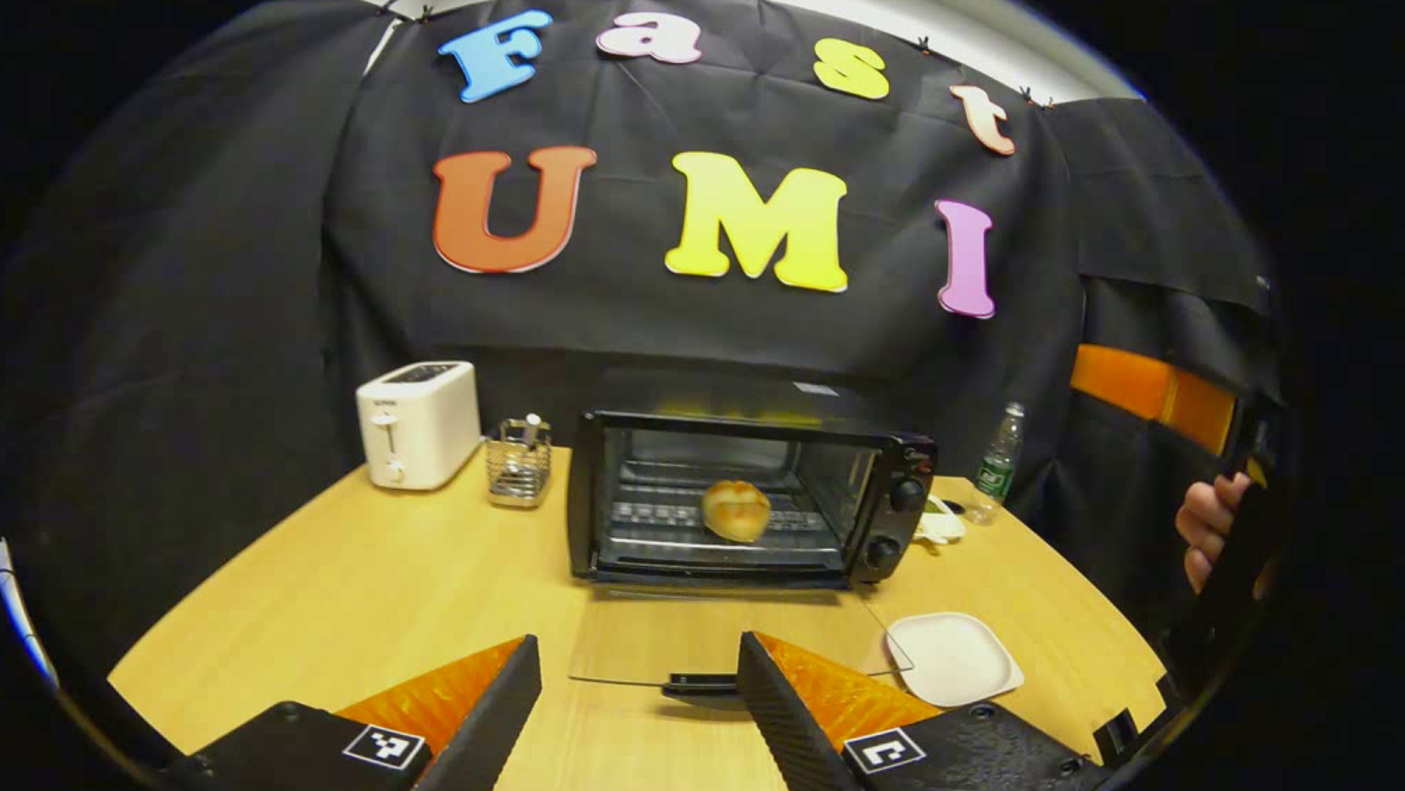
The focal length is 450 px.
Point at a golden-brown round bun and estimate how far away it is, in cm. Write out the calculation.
Position in the image: (739, 510)
Endpoints: (703, 499), (768, 521)
Apparent size = √((768 − 703)² + (521 − 499)²) = 69 px
Real size ≈ 7.0 cm
Depth = focal length × real size / apparent size = 450 × 7.0 / 69 = 45.7 cm
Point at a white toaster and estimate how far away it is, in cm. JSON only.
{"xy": [414, 405], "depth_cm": 51.6}
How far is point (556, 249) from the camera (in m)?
0.72
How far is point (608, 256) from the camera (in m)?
0.73
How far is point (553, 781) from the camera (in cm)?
21.2
